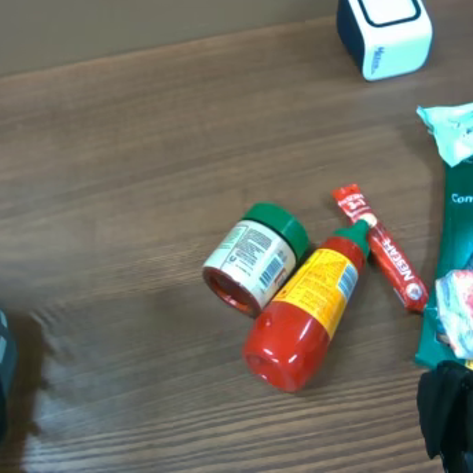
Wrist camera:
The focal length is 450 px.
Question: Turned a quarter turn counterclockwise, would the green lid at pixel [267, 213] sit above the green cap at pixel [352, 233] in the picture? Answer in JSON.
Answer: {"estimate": "no"}

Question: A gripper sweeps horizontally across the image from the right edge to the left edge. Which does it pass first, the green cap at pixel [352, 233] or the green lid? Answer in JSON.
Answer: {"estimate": "the green cap"}

